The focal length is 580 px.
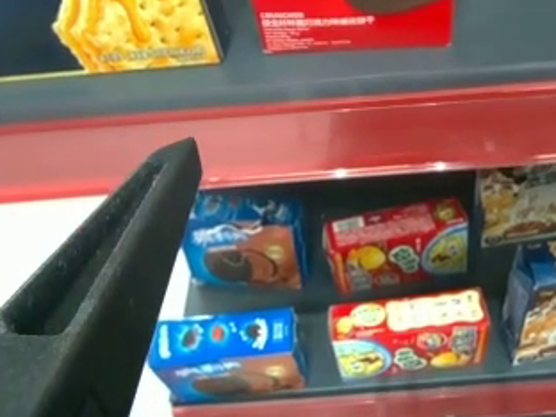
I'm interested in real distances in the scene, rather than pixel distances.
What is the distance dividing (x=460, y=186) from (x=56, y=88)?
0.412 m

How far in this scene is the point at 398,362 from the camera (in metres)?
0.535

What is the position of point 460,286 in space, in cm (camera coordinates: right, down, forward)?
(19.0, 8.1, 58.4)

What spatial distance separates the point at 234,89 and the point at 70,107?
0.077m

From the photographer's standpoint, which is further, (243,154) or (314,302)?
(314,302)

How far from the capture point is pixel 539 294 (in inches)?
17.65

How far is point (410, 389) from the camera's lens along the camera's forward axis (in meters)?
0.539

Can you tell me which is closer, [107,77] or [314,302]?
[107,77]

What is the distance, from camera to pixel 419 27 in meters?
0.266

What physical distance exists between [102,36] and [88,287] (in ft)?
0.709

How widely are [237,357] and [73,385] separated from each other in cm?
44.8

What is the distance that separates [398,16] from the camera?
263 mm

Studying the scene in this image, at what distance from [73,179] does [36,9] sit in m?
0.078

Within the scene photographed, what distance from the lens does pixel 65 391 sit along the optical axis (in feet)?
0.262

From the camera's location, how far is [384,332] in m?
0.504

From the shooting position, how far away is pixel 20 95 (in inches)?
11.70

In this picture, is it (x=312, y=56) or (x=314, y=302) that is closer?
(x=312, y=56)

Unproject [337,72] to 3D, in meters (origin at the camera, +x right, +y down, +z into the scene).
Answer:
(0.028, -0.063, 0.270)

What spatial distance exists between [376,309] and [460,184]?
167mm

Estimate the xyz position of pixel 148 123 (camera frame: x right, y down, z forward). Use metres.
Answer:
(-0.058, -0.039, 0.282)

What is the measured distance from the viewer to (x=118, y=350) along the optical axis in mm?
95
